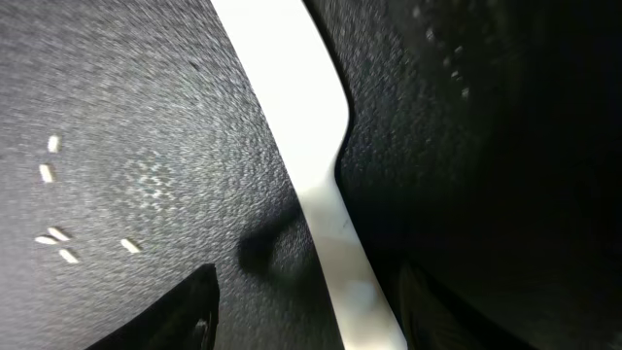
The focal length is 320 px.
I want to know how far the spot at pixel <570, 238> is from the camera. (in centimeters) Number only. 9
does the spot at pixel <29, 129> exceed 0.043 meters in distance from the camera yes
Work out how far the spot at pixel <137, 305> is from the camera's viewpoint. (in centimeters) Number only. 11
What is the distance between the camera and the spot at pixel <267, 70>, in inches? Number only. 3
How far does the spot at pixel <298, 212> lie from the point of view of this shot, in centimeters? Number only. 10
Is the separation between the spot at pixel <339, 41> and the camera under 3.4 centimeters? no
